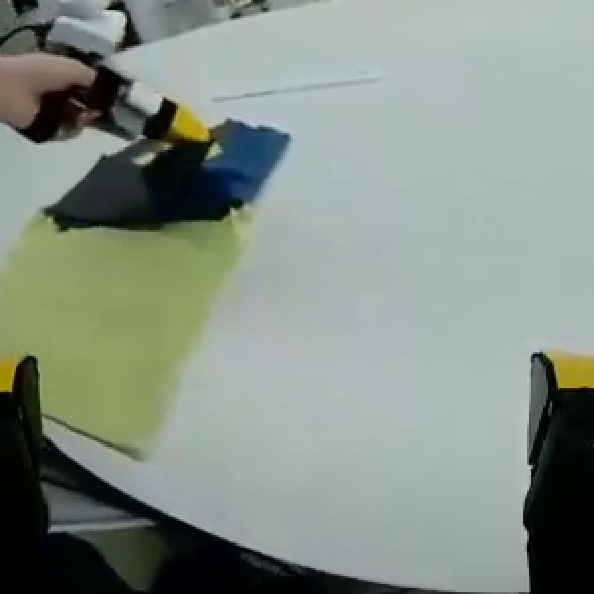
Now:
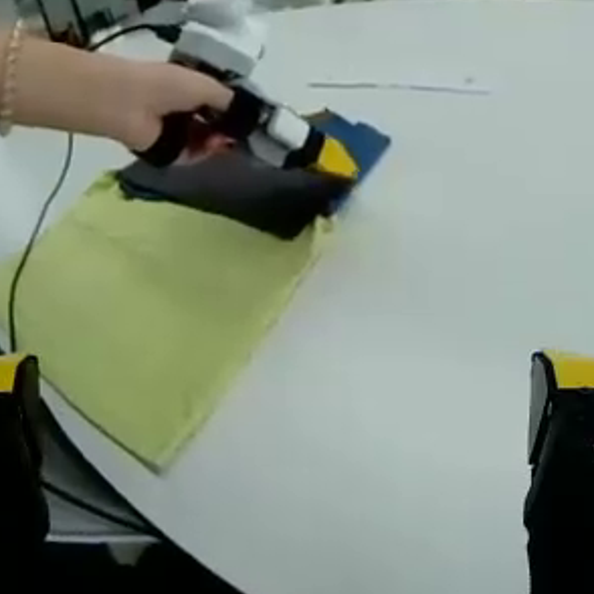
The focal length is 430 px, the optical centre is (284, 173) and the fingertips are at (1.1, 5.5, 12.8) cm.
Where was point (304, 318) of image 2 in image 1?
[236, 303]
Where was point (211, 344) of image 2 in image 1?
[163, 341]
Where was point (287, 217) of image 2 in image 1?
[206, 220]
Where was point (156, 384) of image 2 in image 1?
[120, 382]
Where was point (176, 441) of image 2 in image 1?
[150, 428]
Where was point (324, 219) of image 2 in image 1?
[240, 217]
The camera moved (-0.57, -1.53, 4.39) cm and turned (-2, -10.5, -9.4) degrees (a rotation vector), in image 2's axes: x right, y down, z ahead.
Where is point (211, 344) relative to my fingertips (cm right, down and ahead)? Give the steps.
Same point in image 1: (163, 341)
Lens distortion: significant, but it mostly cancels in the depth
Corrected for the turn = (163, 341) rotated by (2, 10.5, 9.4) degrees = (222, 303)
Disparity in y = 303 − 344 = -41 px
Pixels from centre = 303 − 173 = 130 px
Depth = (focal length × move down − pixels from centre × move ahead) ÷ disparity = (430 × (-1.53) − 130 × 4.39) ÷ (-41) = (-657.9 − 570.7) ÷ (-41) = -1228.6 ÷ (-41) = 30.0 cm
Right of the camera ≈ -5.5 cm
Down from the camera ≈ 12.8 cm
From the fingertips = (right, down, depth) − fingertips = (-5.5, 12.8, 30.0) − (1.1, 5.5, 12.8) = (-6.6, 7.3, 17.2) cm
Would the fingertips close on that exact spot? no
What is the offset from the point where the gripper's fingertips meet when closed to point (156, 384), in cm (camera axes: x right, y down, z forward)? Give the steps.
Same point in image 1: (120, 382)
Lens distortion: significant, but it mostly cancels in the depth
Corrected for the turn = (120, 382) rotated by (2, 10.5, 9.4) degrees = (179, 332)
Disparity in y = 332 − 384 = -52 px
Pixels from centre = 332 − 173 = 159 px
Depth = (focal length × move down − pixels from centre × move ahead) ÷ disparity = (430 × (-1.53) − 159 × 4.39) ÷ (-52) = (-657.9 − 698.01) ÷ (-52) = -1355.91 ÷ (-52) = 26.1 cm
Right of the camera ≈ -8.9 cm
Down from the camera ≈ 14.6 cm
From the fingertips = (right, down, depth) − fingertips = (-8.9, 14.6, 26.1) − (1.1, 5.5, 12.8) = (-10.0, 9.1, 13.3) cm
Would the fingertips close on that exact spot? no
